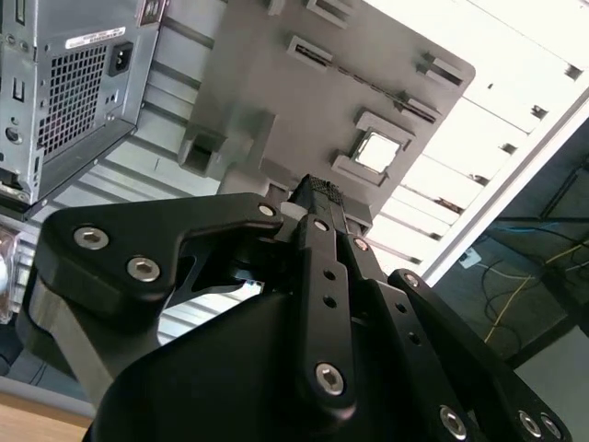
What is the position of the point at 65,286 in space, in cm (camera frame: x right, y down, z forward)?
(-4.4, 1.3, 7.0)

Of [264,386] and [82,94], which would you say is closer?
[264,386]

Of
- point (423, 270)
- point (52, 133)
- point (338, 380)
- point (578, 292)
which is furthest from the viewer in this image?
point (578, 292)

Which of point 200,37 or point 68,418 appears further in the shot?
point 68,418

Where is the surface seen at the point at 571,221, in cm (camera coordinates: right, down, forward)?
(86.3, 0.9, 111.5)

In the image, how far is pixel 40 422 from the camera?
0.926m

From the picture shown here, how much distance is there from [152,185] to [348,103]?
8.92 inches

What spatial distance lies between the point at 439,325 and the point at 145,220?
87 mm

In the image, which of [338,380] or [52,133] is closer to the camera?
[338,380]

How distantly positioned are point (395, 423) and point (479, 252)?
1527 mm

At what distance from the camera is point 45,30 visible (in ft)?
0.554

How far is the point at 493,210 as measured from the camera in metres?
0.397

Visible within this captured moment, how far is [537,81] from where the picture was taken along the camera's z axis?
12.89 inches

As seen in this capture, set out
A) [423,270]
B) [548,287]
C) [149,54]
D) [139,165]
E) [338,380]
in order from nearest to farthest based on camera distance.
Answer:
[338,380] → [149,54] → [139,165] → [423,270] → [548,287]

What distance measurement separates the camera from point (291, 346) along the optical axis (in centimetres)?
7.3

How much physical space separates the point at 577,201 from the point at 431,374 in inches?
60.48

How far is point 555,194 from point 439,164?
1.191m

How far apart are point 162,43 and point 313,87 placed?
0.140 m

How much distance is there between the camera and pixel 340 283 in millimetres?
96

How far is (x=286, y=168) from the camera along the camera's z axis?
0.372 meters

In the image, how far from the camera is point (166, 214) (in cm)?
9.3

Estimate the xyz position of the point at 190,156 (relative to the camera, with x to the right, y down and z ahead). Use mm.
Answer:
(-97, -58, 342)

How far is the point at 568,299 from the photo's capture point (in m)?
1.295
